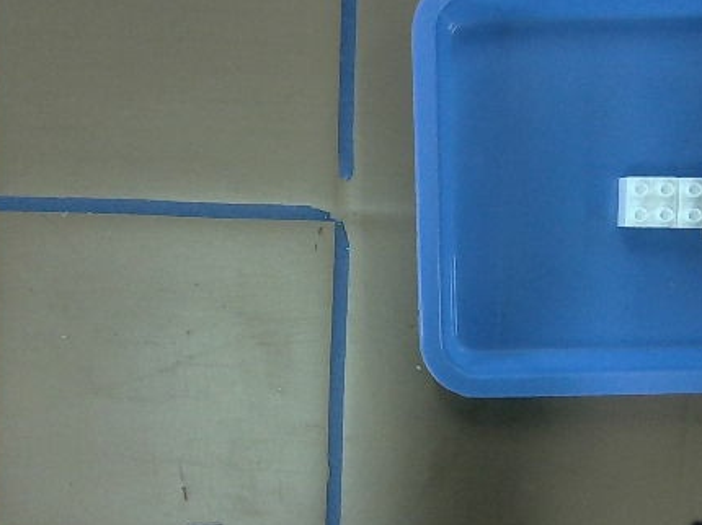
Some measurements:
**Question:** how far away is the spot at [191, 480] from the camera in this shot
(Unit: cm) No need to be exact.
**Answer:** 53 cm.

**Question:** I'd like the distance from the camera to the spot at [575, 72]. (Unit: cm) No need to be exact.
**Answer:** 48 cm.

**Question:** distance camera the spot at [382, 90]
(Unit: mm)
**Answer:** 494 mm.

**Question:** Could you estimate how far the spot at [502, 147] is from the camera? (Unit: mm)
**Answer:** 489 mm.

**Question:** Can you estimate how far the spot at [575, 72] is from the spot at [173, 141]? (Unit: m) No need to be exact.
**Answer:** 0.27 m.

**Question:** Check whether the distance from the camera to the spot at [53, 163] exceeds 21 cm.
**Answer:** Yes.

